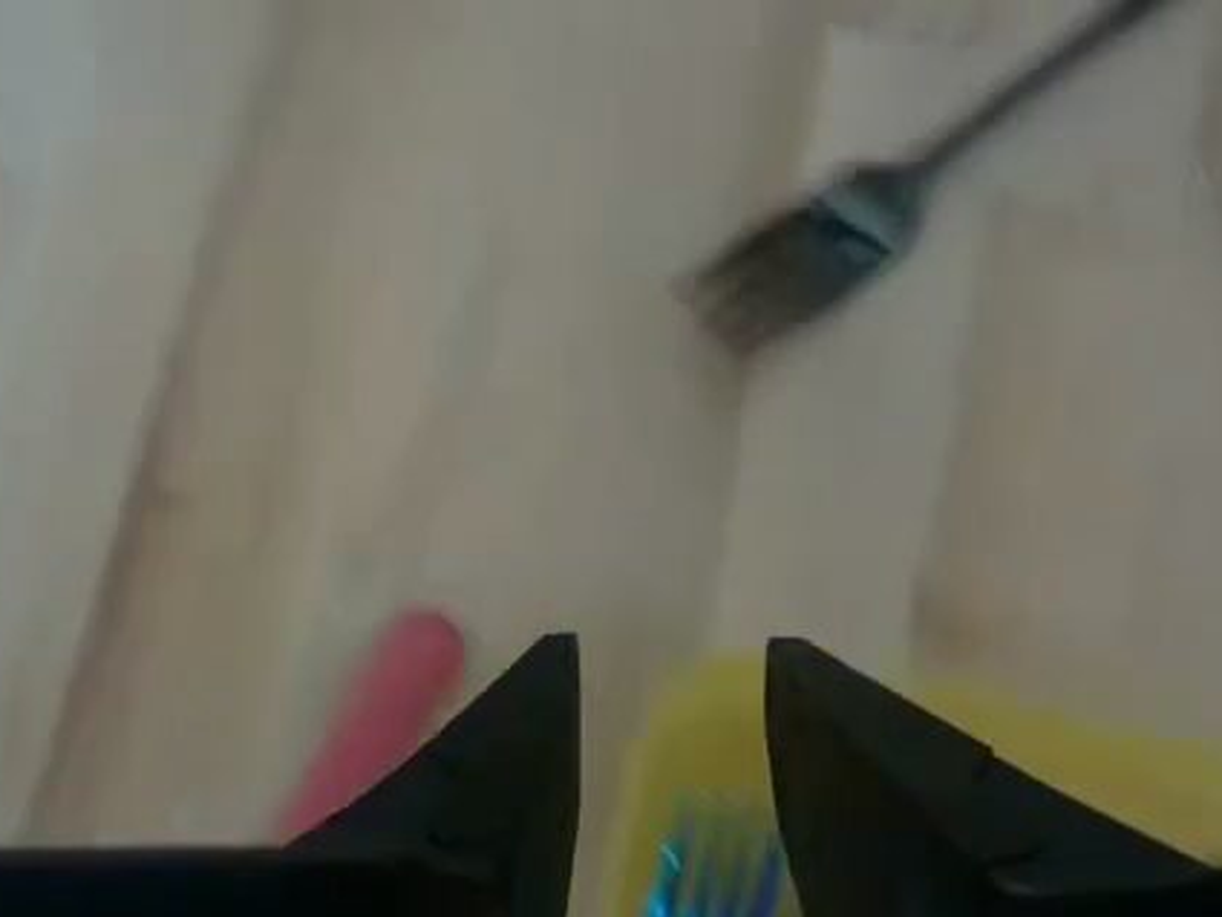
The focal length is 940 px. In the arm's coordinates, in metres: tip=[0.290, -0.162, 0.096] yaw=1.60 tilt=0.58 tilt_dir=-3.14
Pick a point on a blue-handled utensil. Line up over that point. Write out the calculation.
Blue-handled utensil: pixel (696, 909)
Spot straight below the gripper: (646, 718)
Offset right in the image ≈ 0.010 m
Offset up in the image ≈ -0.041 m
Image right, in the arm's axes = (cos(yaw), sin(yaw)) = (cos(1.60), sin(1.60)) = (-0.029, 1.000)
Image up, in the arm's axes = (-sin(yaw), cos(yaw)) = (-1.000, -0.029)
Move = offset right × image right + offset up × image up = 0.010 × (-0.029, 1.000) + (-0.041) × (-1.000, -0.029) = (0.041, 0.011) m
New position = tip + move = (0.290, -0.162) + (0.041, 0.011) = (0.331, -0.151) m
Distance to move = √(0.041² + 0.011²) = 0.042 m
Already lined up (within 0.02 m)? 0.042 ≥ 0.02, so no
